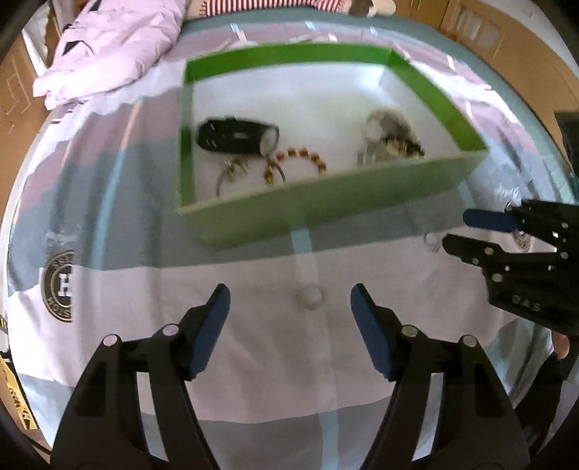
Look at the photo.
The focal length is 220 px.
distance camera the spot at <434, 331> 153 mm
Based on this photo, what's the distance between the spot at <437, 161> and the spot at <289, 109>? 180 mm
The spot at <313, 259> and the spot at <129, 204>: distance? 191 mm
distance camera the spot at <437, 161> 134 mm
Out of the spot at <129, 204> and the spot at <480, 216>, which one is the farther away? the spot at <129, 204>
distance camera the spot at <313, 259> 176 mm
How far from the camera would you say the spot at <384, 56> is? 226 mm
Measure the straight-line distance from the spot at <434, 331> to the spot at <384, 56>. 350 mm
